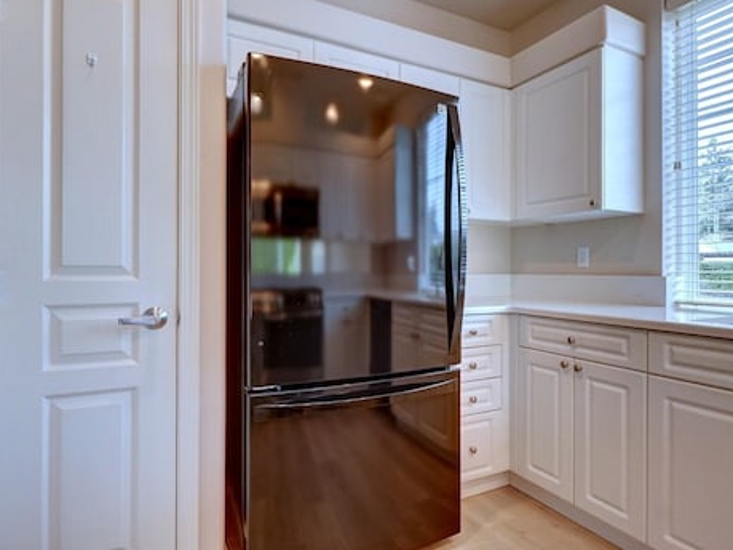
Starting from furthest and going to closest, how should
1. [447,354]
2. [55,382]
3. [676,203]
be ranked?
[676,203], [447,354], [55,382]

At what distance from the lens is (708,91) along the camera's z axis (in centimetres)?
200

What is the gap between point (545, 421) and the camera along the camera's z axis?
2032 mm

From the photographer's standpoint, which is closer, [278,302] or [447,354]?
[278,302]

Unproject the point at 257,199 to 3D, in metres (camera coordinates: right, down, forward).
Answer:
(-0.33, -0.23, 1.42)

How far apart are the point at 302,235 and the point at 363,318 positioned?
0.35 meters

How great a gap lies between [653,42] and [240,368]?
2355 millimetres

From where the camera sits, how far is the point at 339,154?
4.96 ft

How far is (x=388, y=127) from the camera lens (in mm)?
1582

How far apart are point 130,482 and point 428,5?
110 inches

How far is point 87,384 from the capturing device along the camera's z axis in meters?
1.36

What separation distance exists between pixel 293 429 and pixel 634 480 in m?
1.25

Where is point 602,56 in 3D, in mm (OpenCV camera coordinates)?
(1084, -998, 2082)

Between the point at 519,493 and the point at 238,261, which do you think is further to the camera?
the point at 519,493

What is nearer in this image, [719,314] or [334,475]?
[334,475]

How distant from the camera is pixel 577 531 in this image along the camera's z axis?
1.89 meters

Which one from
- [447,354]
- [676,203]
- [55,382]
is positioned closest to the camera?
[55,382]

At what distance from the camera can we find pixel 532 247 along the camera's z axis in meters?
2.76

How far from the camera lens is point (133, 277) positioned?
1.41 m

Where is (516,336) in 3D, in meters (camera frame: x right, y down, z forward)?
(0.72, 0.30, 2.19)

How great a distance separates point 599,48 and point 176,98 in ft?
6.08

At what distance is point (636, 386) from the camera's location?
1641mm

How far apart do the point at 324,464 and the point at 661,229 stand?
1834mm
